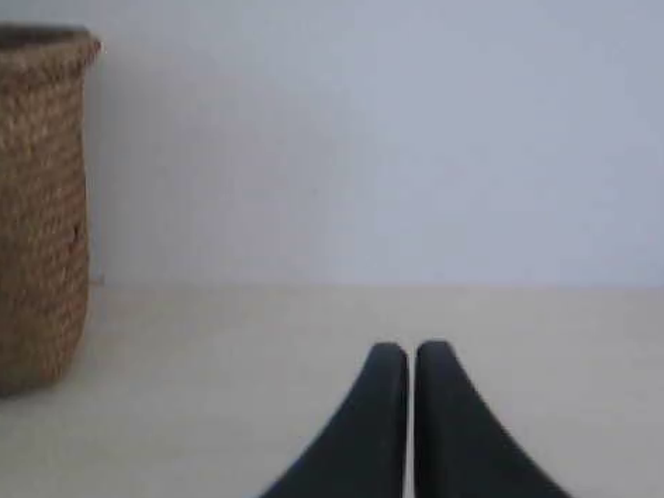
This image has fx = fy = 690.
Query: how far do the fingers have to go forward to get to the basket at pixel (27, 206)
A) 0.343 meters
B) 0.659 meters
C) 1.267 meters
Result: A) 0.343 meters
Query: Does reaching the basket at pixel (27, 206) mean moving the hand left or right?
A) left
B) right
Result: A) left
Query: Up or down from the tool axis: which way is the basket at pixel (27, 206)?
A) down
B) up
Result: A) down
